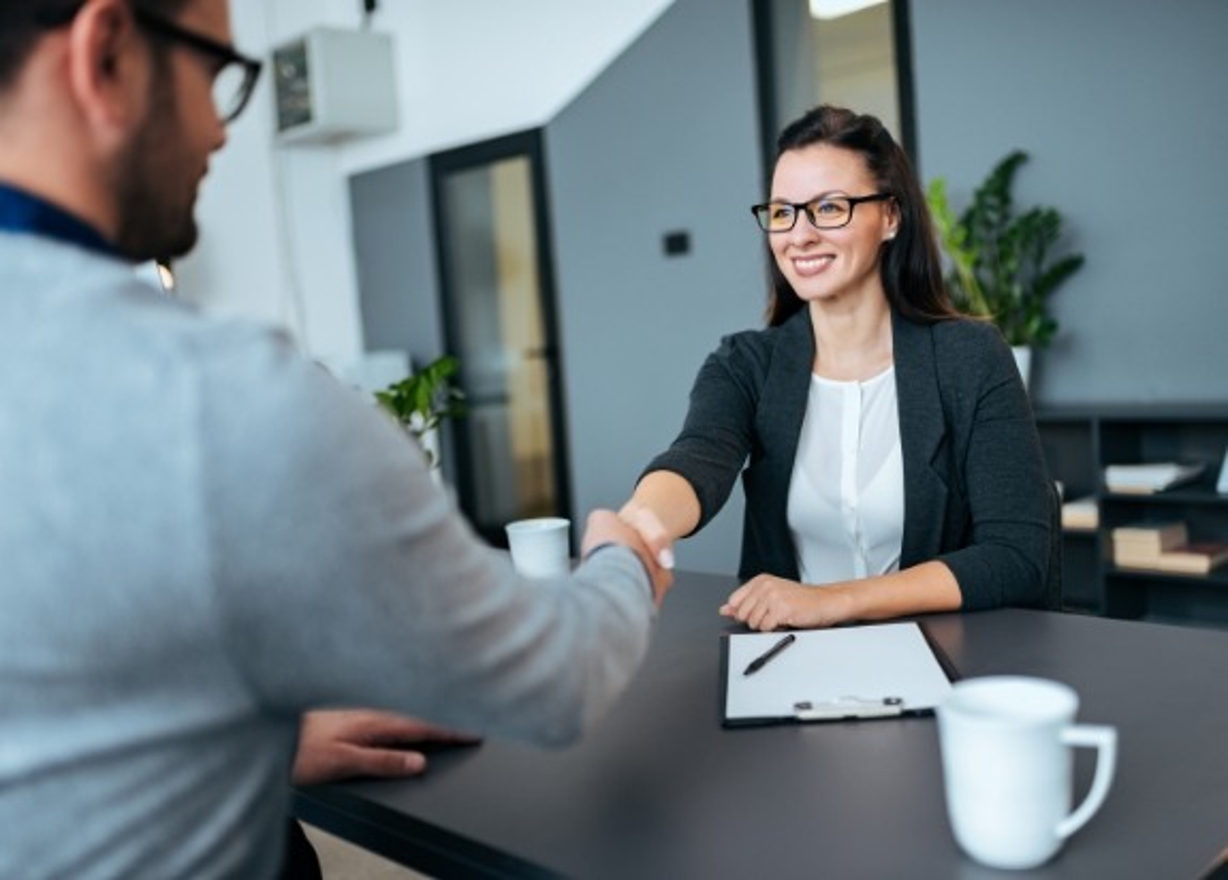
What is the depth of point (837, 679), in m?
1.156
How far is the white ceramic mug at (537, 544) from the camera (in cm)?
146.8
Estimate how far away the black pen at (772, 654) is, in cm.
122.9
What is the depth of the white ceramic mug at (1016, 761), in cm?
76.8
